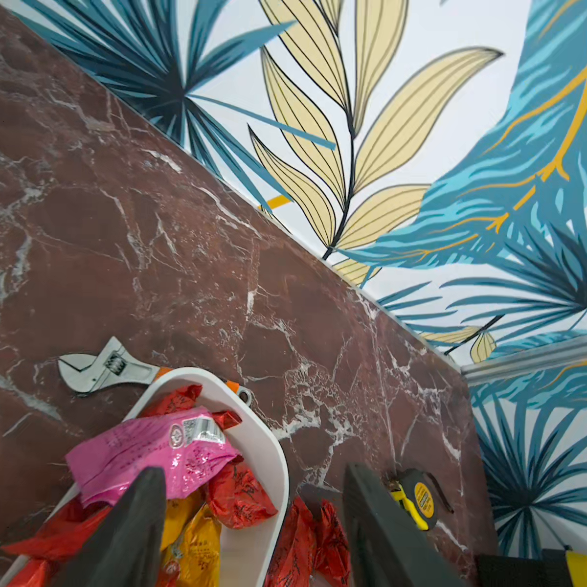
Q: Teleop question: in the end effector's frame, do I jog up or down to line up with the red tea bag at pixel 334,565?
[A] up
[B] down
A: [B] down
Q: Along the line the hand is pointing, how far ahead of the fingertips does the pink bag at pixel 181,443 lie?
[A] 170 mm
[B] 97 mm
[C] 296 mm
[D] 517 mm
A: [B] 97 mm
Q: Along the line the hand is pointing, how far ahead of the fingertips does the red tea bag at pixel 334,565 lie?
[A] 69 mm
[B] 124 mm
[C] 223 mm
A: [B] 124 mm
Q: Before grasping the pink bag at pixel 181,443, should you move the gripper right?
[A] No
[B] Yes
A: [A] No
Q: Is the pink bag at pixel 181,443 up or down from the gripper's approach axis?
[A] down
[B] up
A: [A] down
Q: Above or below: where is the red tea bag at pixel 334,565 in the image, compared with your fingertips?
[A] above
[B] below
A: [B] below
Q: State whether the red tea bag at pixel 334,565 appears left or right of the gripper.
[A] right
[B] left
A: [A] right
